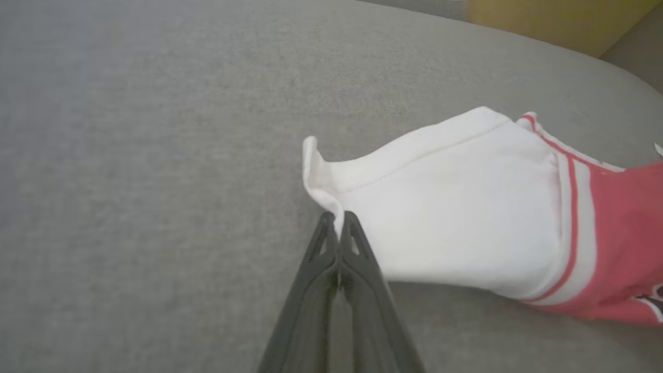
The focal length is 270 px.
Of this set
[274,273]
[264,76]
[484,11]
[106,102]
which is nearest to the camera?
[274,273]

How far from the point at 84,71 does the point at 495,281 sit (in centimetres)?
21.6

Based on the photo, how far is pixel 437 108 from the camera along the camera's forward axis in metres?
0.186

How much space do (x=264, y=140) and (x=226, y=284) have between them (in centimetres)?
7.0

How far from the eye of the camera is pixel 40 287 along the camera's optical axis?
0.282 ft

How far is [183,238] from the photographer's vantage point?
105 millimetres

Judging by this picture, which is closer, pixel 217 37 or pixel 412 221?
pixel 412 221

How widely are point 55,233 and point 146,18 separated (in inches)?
5.79

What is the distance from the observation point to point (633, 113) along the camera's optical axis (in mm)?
295

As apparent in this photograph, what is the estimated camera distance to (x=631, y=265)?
10.9 cm

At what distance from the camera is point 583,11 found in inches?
17.93

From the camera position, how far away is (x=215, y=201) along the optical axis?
0.115 meters

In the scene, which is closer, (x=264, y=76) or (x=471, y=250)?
(x=471, y=250)

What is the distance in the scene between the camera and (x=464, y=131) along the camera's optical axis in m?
0.142

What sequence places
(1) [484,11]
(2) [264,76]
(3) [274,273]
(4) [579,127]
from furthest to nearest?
(1) [484,11]
(4) [579,127]
(2) [264,76]
(3) [274,273]

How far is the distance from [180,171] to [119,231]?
0.106ft

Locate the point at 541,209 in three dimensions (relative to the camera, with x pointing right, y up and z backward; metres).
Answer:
(0.095, -0.010, -0.119)

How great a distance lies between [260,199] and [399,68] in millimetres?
150

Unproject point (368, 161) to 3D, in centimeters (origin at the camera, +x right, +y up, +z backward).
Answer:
(1.8, 1.2, -13.5)

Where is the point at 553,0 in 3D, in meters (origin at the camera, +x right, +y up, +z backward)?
(0.370, 0.313, -0.438)

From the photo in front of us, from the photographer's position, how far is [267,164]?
0.130m

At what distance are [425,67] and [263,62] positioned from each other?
124 mm

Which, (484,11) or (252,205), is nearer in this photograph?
(252,205)
